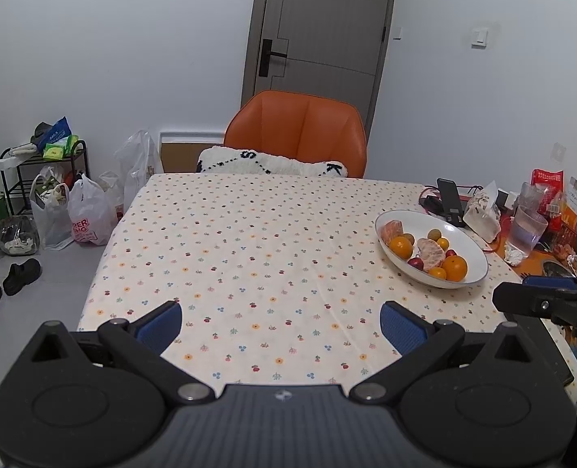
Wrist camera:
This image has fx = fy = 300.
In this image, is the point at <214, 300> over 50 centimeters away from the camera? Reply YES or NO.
NO

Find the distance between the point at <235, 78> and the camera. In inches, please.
63.3 inches

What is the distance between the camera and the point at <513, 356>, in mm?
70 millimeters

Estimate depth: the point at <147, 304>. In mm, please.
311 millimeters

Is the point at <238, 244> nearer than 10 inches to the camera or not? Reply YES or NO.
NO

